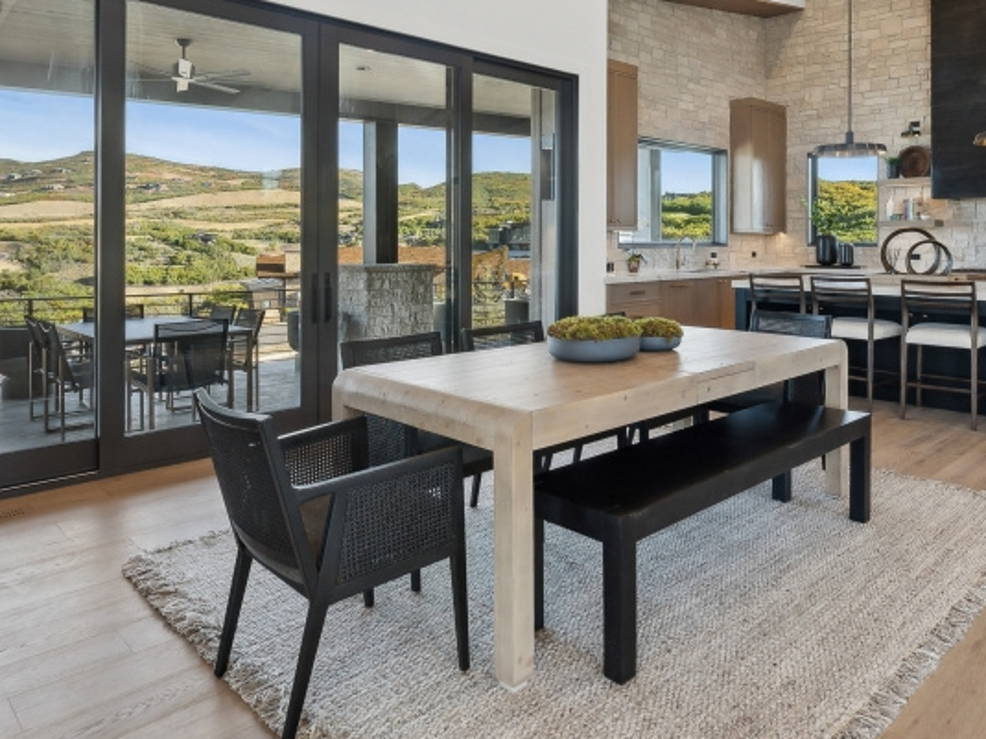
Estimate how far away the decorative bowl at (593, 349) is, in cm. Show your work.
Edges: (547, 348), (639, 349)
Physical span ≈ 30.9 cm
Span in the image = √((639 - 547)² + (349 - 348)²) = 92 px
Focal length ≈ 810 px
Distance = focal length · physical span / span in the image = 810 · 30.9 / 92 = 272.1 cm
